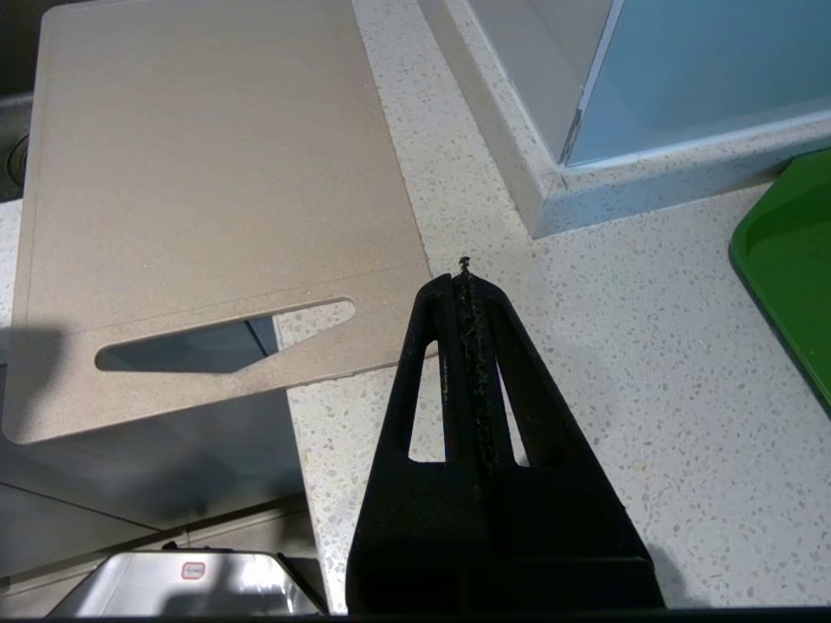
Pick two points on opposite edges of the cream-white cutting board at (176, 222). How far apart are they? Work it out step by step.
True size ≈ 24.5 cm
Edge pixels: (21, 222), (415, 222)
Apparent size = 415 − 21 = 394 px
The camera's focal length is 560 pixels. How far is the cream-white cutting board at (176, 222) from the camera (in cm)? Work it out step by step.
Depth = focal length × true size ÷ apparent size = 560 × 24.5 ÷ 394 = 34.8 cm
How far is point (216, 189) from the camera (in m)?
0.360
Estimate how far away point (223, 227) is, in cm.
34.7
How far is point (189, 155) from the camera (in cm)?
37.2
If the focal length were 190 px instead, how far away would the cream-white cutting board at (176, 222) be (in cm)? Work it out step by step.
Depth = focal length × true size ÷ apparent size = 190 × 24.5 ÷ 394 = 11.8 cm
